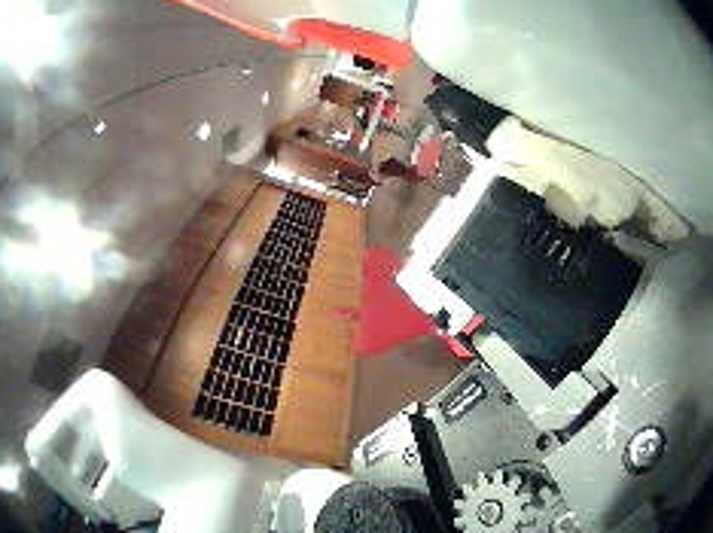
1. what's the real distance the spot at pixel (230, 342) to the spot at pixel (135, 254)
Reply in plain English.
The distance separating the spot at pixel (230, 342) and the spot at pixel (135, 254) is roughly 1.55 meters.
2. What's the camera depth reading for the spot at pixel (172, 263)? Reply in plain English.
In camera coordinates, the spot at pixel (172, 263) has a depth of 2.56 meters.
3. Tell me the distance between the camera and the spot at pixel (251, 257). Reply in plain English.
The photo places the spot at pixel (251, 257) at a depth of 3.14 meters.
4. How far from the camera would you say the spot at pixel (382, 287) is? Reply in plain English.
The photo places the spot at pixel (382, 287) at a depth of 0.98 meters.
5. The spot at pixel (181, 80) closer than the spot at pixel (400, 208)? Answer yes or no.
Yes.
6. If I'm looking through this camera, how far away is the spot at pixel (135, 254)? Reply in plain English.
Along the camera's viewing axis, the spot at pixel (135, 254) is 2.01 meters out.
